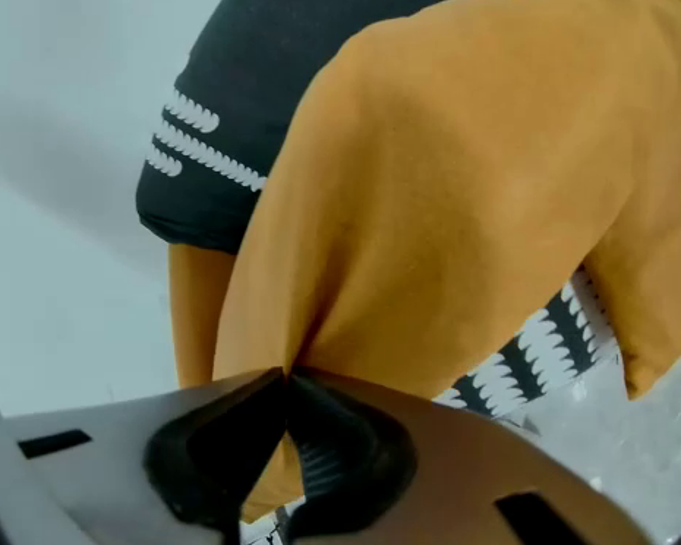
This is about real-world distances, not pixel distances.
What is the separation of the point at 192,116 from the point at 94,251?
0.606 metres

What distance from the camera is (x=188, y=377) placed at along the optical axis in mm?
367

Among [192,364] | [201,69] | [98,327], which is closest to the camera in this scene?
[201,69]

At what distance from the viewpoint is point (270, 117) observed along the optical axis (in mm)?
343

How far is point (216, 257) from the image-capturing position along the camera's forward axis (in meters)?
0.523

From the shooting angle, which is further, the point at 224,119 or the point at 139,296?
the point at 139,296

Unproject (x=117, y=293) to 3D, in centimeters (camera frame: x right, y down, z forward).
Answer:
(-92.4, 11.2, 64.7)

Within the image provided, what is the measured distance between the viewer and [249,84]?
0.925 ft

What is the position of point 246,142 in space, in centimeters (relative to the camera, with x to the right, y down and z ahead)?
(-17.6, -25.7, 36.6)

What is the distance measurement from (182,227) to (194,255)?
8.0 cm

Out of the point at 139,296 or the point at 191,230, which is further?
the point at 139,296

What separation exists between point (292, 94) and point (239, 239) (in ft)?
1.299

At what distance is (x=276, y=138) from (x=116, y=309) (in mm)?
1022

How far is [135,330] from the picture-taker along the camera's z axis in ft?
2.344

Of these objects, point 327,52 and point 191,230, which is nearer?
point 327,52

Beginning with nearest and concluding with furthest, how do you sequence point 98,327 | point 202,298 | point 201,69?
point 201,69
point 202,298
point 98,327

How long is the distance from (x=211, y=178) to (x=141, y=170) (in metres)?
0.201

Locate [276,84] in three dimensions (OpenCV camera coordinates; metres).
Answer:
(-0.097, -0.328, 0.297)

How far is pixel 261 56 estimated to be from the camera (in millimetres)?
252

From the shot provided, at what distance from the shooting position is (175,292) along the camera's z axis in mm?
432

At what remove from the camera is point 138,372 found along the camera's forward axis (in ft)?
2.280

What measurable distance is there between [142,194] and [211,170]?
0.669 feet

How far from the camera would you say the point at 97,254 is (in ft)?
1.524
